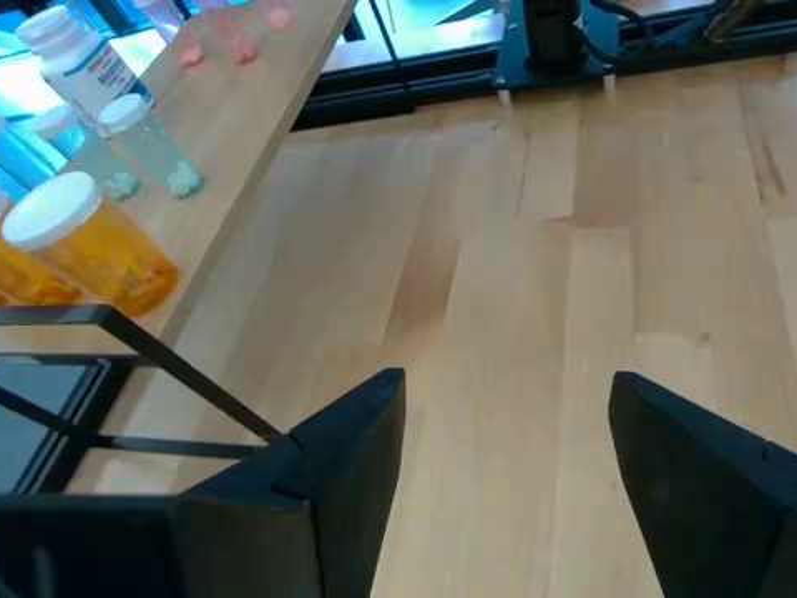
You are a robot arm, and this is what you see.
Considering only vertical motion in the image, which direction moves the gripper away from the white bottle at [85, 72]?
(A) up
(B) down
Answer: (B)
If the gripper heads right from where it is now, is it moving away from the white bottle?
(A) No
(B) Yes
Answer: (B)
